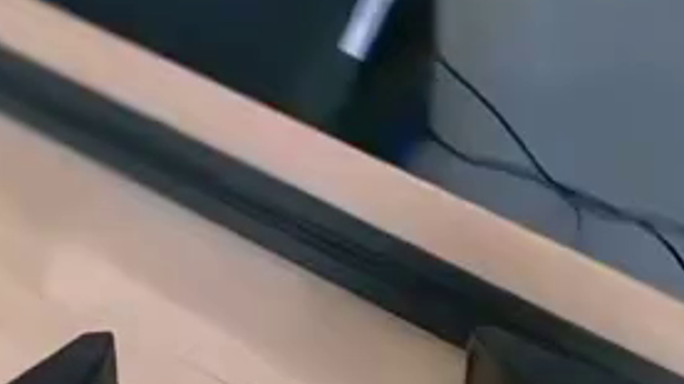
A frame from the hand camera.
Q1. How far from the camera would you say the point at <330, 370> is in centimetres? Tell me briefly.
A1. The point at <330, 370> sits about 25 centimetres away.

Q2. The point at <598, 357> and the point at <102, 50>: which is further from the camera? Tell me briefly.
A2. The point at <102, 50> is further away.

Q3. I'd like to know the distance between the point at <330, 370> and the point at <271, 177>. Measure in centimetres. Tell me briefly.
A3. Best guess: 6 centimetres.

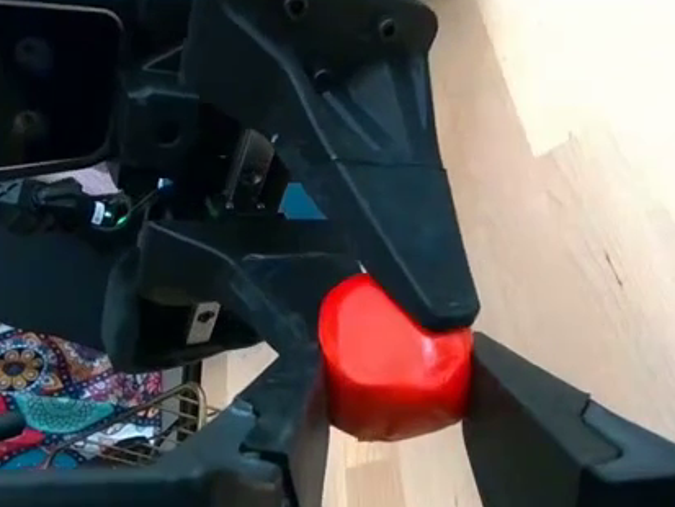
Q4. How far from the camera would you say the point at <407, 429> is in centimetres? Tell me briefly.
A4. The point at <407, 429> sits about 9 centimetres away.

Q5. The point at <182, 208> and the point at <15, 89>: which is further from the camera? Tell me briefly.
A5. The point at <182, 208> is further away.

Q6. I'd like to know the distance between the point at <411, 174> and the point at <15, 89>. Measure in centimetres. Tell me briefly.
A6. Best guess: 10 centimetres.

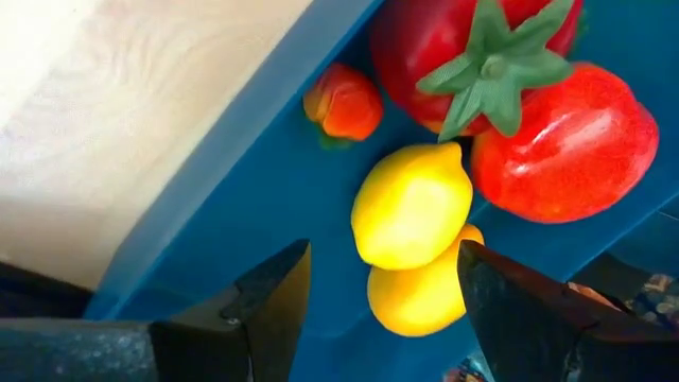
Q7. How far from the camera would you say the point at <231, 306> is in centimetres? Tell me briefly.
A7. The point at <231, 306> sits about 6 centimetres away.

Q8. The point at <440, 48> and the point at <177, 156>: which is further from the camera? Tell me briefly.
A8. The point at <177, 156> is further away.

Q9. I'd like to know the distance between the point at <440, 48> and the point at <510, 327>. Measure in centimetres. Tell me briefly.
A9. Best guess: 8 centimetres.

